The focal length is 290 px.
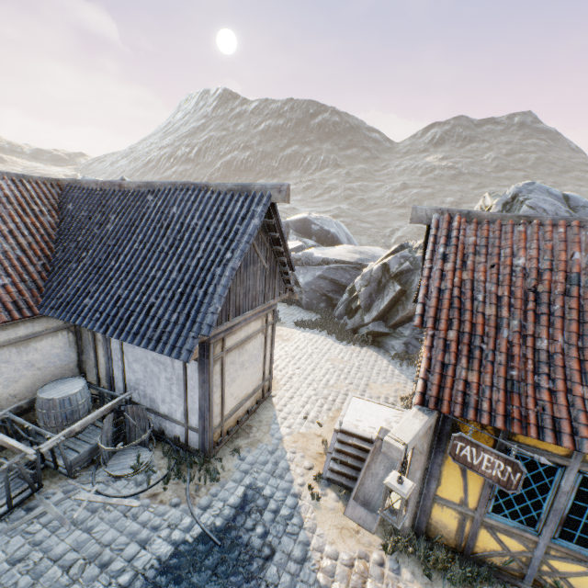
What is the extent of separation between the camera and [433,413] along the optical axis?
168 inches

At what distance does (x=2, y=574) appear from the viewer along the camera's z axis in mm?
4422

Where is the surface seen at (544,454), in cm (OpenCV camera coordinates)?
(358, 229, 421)

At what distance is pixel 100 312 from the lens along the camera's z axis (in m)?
6.10

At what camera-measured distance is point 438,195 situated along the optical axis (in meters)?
64.4

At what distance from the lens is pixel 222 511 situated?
5594mm

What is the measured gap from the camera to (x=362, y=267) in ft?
60.2

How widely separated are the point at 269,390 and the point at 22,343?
623 cm

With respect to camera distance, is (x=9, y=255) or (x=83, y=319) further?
(x=9, y=255)

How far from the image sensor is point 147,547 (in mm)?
4918

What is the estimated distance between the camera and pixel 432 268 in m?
5.34

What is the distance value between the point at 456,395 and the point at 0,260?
960cm

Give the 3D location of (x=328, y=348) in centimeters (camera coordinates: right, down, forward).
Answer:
(151, 239, 1285)

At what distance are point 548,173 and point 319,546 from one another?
4012 inches

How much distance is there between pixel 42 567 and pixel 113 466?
187 cm

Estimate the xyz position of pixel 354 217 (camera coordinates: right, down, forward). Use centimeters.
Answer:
(1101, -1403, 5378)

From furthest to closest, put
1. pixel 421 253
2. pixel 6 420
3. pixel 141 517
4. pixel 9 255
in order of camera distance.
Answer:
pixel 421 253 → pixel 9 255 → pixel 6 420 → pixel 141 517

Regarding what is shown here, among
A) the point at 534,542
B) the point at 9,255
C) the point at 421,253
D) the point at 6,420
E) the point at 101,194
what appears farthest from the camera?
the point at 421,253

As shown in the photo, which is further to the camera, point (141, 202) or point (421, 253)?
point (421, 253)

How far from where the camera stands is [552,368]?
168 inches

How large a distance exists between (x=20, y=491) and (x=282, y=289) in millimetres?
7018

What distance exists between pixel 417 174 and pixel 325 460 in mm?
83875

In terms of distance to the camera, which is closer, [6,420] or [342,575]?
[342,575]
